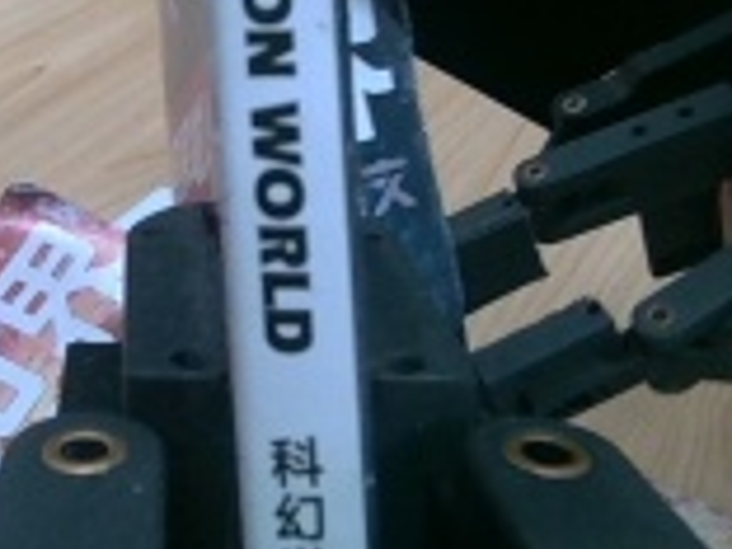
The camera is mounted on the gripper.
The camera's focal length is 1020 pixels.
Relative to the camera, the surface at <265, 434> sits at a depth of 6.6 cm.
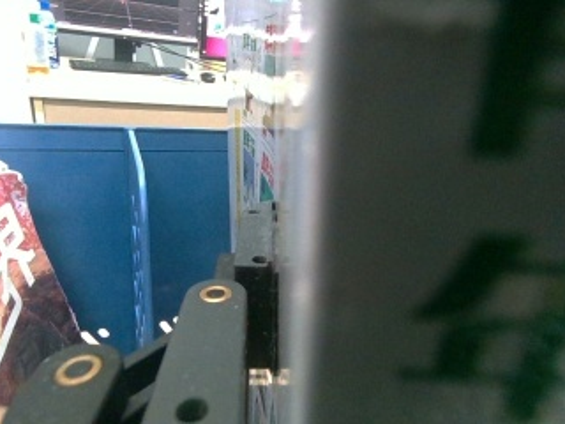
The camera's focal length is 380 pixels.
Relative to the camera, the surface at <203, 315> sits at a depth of 7.1 cm.
